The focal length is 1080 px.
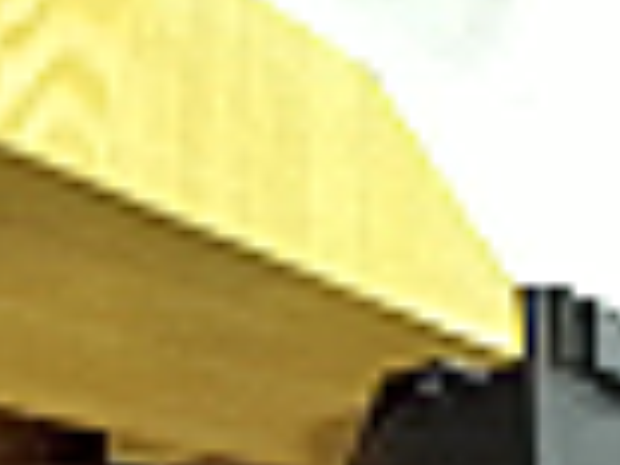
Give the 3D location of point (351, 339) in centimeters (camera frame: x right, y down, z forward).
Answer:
(1.1, 2.9, 28.6)

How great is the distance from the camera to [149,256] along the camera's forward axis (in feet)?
0.767

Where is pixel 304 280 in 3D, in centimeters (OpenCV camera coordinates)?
(-0.1, 1.1, 25.0)

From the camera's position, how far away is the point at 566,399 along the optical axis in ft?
1.019

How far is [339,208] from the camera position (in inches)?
10.37

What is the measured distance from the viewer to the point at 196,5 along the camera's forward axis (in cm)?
24.4

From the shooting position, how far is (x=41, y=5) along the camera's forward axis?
210 mm

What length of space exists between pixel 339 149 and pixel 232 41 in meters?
0.039

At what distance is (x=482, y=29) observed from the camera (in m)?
0.377

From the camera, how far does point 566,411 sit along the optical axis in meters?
0.309

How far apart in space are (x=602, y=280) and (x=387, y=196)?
152 mm

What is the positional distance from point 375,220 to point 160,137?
0.068 metres

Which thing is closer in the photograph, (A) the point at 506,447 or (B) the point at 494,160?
(A) the point at 506,447

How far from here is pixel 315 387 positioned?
321 mm

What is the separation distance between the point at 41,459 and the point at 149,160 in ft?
3.045

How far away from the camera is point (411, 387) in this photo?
317 mm

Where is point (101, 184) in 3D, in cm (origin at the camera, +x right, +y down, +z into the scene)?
(-4.0, -0.9, 20.9)

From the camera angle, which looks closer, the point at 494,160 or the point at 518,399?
the point at 518,399

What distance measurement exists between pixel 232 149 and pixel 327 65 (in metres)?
0.045

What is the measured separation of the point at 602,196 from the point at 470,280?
0.146 metres
